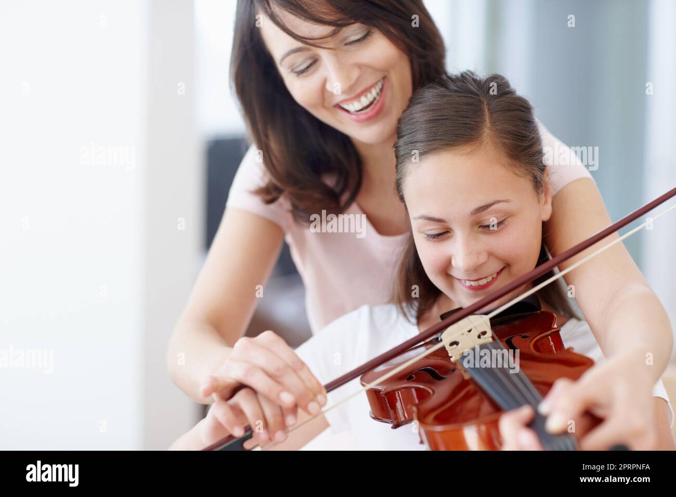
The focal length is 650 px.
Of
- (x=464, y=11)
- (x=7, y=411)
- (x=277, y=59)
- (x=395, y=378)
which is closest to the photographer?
(x=395, y=378)

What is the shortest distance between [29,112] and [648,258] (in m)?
1.67

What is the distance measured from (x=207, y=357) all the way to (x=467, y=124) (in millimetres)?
435

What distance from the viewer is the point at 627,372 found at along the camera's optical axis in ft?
1.55

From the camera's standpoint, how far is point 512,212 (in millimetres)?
735

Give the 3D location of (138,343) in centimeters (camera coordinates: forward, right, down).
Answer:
(165, -51, 24)

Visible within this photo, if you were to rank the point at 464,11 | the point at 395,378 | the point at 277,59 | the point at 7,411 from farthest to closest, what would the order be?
the point at 464,11
the point at 7,411
the point at 277,59
the point at 395,378

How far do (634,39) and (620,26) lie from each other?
2.0 inches

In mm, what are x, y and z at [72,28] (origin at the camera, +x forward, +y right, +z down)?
(1499, -616, -510)

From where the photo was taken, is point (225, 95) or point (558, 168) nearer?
point (558, 168)

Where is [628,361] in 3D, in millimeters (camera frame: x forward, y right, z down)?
(482, 217, 84)

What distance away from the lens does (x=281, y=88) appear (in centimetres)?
106

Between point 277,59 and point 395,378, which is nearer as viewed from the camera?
point 395,378

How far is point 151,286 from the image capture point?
1.66m

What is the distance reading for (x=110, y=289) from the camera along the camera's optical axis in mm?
1609

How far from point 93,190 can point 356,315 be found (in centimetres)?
88

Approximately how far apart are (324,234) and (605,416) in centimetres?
71

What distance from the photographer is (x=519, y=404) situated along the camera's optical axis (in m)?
0.57

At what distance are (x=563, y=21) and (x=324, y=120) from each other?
111 cm

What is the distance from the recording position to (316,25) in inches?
34.3

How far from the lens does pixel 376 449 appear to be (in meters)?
0.83

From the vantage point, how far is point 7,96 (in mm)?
1471

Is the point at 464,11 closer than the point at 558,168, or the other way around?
the point at 558,168
